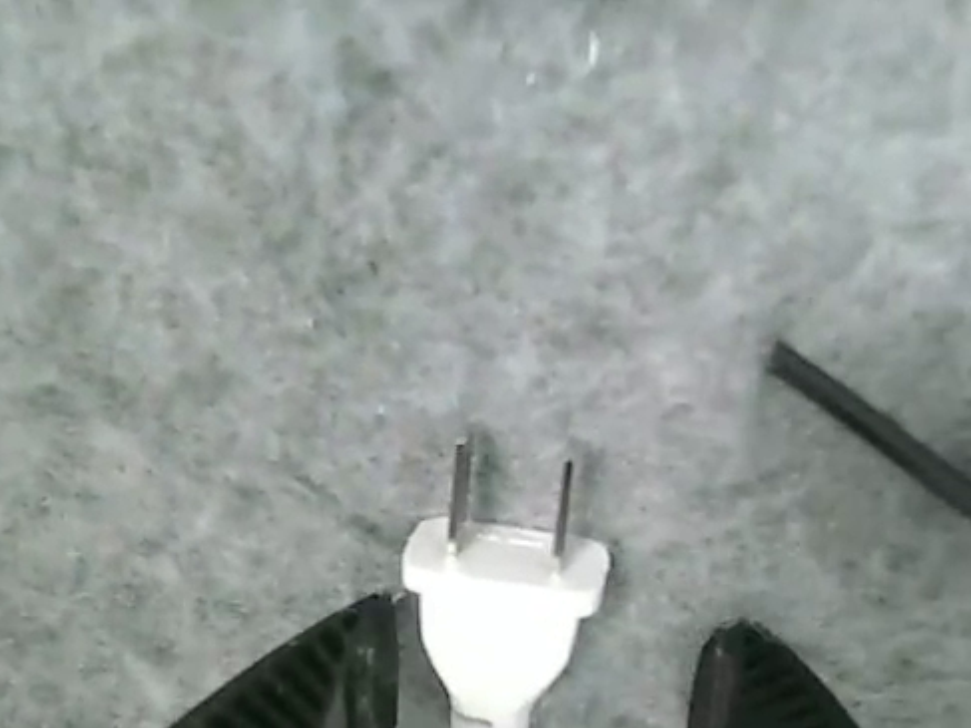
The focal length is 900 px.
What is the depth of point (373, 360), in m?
0.117
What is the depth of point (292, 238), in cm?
11.2
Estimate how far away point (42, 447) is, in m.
0.133
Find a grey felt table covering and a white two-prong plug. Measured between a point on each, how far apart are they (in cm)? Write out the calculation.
Grey felt table covering: at (94, 278), depth ≈ 12.0 cm
White two-prong plug: at (505, 587), depth ≈ 12.1 cm
Difference in the image plane ≈ 6.9 cm
Depth difference = 12.1 - 12.0 = 0.1 cm
Distance = √(difference in the image plane² + depth difference²) = √(6.9² + 0.1²) = 6.9 cm
